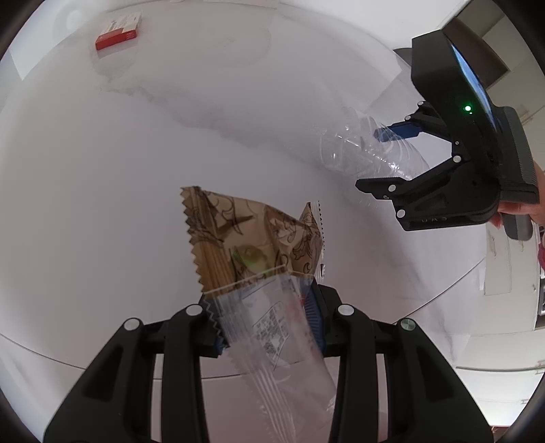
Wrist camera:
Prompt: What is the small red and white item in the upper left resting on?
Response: The white table

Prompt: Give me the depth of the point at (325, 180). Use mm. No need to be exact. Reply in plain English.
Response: Somewhere near 192 mm.

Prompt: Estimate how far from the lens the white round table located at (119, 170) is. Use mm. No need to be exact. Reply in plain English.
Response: I'd estimate 141 mm.

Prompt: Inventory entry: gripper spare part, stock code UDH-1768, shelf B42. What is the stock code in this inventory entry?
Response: UDH-1768

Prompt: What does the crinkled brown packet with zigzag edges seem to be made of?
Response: It seems to be made of thin plastic film.

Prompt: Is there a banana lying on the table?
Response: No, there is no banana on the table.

